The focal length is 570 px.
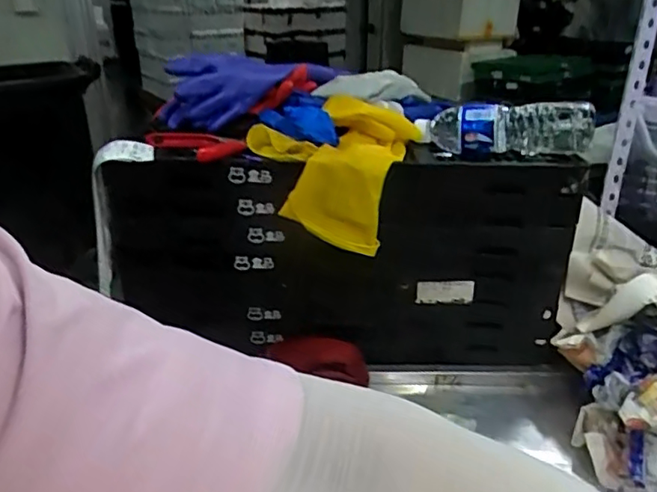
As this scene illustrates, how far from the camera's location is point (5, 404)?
7.00 inches

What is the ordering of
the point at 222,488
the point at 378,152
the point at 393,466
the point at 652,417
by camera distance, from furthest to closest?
the point at 378,152
the point at 652,417
the point at 393,466
the point at 222,488

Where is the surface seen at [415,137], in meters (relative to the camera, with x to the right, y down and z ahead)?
(0.122, -0.152, 0.797)

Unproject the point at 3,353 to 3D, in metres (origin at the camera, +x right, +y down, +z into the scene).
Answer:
(-0.102, 0.034, 0.179)

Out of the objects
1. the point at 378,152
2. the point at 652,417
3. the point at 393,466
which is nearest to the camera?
the point at 393,466

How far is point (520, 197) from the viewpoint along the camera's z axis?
723 millimetres

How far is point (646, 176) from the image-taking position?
0.833 meters

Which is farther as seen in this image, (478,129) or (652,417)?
(478,129)

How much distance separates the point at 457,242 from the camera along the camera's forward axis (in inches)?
29.16

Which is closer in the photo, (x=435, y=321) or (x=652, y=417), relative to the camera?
(x=652, y=417)

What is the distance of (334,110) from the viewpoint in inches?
30.86

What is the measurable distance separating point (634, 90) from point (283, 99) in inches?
19.84

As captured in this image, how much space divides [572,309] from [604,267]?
0.076 metres

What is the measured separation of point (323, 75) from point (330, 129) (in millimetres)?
254

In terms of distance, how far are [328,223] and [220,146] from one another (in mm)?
168

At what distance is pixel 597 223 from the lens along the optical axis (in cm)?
77.8

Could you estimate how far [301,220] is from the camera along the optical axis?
704 mm

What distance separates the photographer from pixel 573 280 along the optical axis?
2.627 ft

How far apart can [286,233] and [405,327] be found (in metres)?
0.221

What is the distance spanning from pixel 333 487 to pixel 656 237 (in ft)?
2.485

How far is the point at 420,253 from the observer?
757 mm

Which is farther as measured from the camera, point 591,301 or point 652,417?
point 591,301

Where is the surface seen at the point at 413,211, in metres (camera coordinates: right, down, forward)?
(0.108, -0.043, 0.727)
